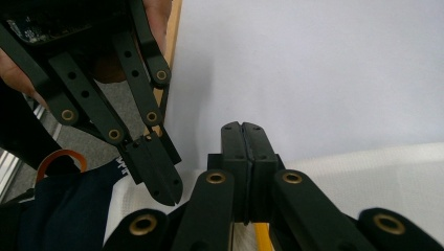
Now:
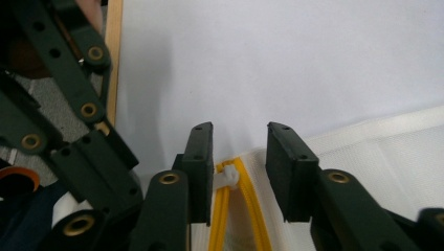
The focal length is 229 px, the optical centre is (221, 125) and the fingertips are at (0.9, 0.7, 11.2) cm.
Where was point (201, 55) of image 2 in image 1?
[239, 78]
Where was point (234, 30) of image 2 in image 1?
[270, 59]
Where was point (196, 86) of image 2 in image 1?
[232, 104]
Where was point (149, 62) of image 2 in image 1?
[194, 79]
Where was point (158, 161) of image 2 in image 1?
[192, 161]
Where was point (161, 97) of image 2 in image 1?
[202, 110]
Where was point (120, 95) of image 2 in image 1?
[169, 104]
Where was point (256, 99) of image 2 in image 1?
[281, 121]
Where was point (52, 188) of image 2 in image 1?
[98, 171]
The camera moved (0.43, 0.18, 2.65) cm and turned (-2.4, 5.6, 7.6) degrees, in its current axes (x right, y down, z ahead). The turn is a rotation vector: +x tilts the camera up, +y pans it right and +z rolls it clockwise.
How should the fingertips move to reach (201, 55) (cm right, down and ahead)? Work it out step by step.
Match in image 1: (239, 78)
Lens distortion: small
Without the rotation = (239, 78) rotated by (2.4, -5.6, -7.6) degrees = (210, 68)
Disparity in y = 68 - 55 = 13 px
Pixels from centre = 68 - 125 = -57 px
Depth = (focal length · move down - pixels from centre · move ahead) / disparity = (229 · 0.18 - (-57) · 2.65) / 13 = (41.22 - (-151.05)) / 13 = 192.27 / 13 = 14.8 cm
Right of the camera = (x - centre x) · depth / focal length = (201 - 221) · 14.8 / 229 = -1.3 cm
Down from the camera = (y - centre y) · depth / focal length = (55 - 125) · 14.8 / 229 = -4.5 cm
From the fingertips = (right, down, depth) - fingertips = (-1.3, -4.5, 14.8) - (0.9, 0.7, 11.2) = (-2.2, -5.2, 3.6) cm
Would closing now pinch that exact spot? no
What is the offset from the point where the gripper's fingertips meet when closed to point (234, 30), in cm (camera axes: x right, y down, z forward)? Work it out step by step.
Match in image 1: (270, 59)
Lens distortion: small
Without the rotation = (270, 59) rotated by (2.4, -5.6, -7.6) degrees = (238, 45)
Disparity in y = 45 - 30 = 15 px
Pixels from centre = 45 - 125 = -80 px
Depth = (focal length · move down - pixels from centre · move ahead) / disparity = (229 · 0.18 - (-80) · 2.65) / 15 = (41.22 - (-212)) / 15 = 253.22 / 15 = 16.9 cm
Right of the camera = (x - centre x) · depth / focal length = (234 - 221) · 16.9 / 229 = 1.0 cm
Down from the camera = (y - centre y) · depth / focal length = (30 - 125) · 16.9 / 229 = -7.0 cm
From the fingertips = (right, down, depth) - fingertips = (1.0, -7.0, 16.9) - (0.9, 0.7, 11.2) = (0.1, -7.7, 5.7) cm
Would closing now pinch that exact spot? no
